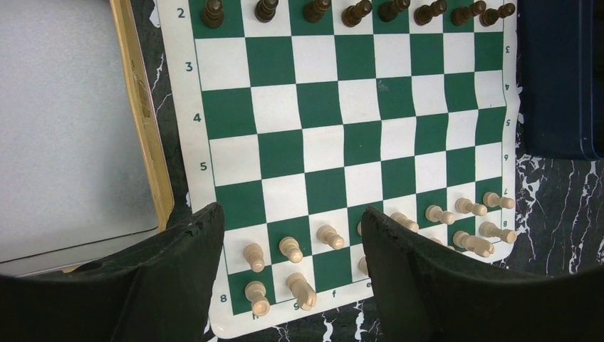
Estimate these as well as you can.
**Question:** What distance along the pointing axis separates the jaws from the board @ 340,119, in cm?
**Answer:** Around 12.2 centimeters forward.

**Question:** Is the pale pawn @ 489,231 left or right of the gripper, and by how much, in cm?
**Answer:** Estimate: 20.6 centimeters right.

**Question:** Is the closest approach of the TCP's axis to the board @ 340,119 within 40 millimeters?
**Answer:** No

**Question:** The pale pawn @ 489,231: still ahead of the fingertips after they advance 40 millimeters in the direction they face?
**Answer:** Yes

